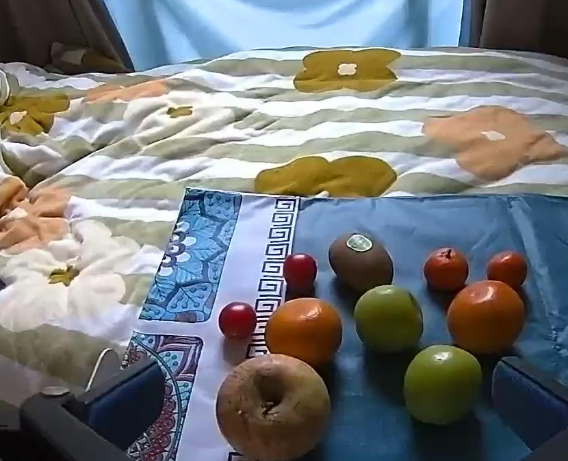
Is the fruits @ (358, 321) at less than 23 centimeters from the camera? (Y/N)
N

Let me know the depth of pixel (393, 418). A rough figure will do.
34 centimeters

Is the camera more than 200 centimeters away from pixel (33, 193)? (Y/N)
N

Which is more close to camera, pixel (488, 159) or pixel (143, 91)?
pixel (488, 159)

